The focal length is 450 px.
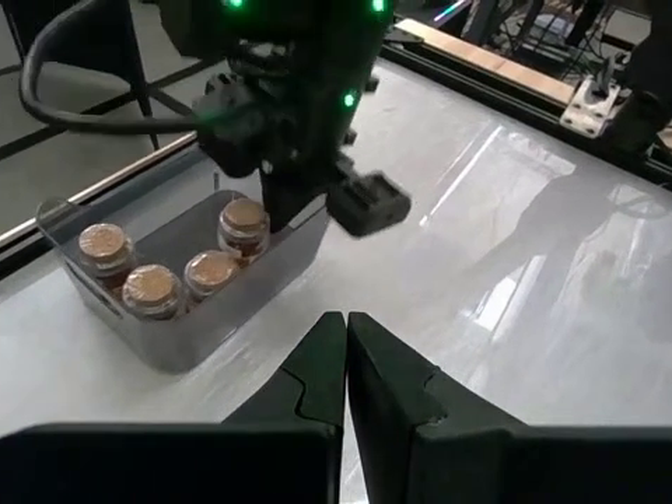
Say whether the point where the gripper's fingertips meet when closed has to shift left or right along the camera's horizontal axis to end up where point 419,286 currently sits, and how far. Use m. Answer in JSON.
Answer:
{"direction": "right", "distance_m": 0.071}

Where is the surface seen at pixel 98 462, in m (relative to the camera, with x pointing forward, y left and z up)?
(0.033, 0.018, -0.016)

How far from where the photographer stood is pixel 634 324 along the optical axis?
1.397ft

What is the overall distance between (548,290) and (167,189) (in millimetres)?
374

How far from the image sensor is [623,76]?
54.9 centimetres

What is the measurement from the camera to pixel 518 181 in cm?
54.4

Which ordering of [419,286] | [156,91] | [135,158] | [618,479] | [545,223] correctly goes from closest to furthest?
[618,479]
[419,286]
[545,223]
[135,158]
[156,91]

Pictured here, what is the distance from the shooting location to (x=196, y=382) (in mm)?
315

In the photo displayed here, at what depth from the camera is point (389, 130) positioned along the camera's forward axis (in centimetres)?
57.0

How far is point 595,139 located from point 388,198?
1.477 feet

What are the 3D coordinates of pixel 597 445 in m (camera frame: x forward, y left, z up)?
(0.036, -0.020, -0.015)

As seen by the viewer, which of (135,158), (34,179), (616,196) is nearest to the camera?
(616,196)

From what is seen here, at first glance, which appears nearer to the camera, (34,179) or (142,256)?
(142,256)

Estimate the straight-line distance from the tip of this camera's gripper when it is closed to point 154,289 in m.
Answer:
0.207

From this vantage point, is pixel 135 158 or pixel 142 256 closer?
pixel 142 256

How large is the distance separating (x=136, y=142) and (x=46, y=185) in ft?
1.211

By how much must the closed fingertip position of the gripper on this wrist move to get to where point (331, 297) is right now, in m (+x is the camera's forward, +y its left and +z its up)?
(0.275, 0.008, -0.018)

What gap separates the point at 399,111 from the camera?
605 millimetres

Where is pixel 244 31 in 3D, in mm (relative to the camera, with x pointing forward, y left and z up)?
(226, 46, 111)

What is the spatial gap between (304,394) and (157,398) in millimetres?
277

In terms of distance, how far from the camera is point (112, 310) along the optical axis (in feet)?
0.940

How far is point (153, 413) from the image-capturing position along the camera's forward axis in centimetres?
29.5

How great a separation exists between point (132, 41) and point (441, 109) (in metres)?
1.267

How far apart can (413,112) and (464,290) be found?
29.1cm

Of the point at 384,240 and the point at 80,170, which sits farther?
the point at 80,170

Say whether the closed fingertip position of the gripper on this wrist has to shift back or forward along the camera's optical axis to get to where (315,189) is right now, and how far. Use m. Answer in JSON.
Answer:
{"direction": "forward", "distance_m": 0.195}

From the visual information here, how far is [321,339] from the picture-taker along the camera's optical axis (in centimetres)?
8.8
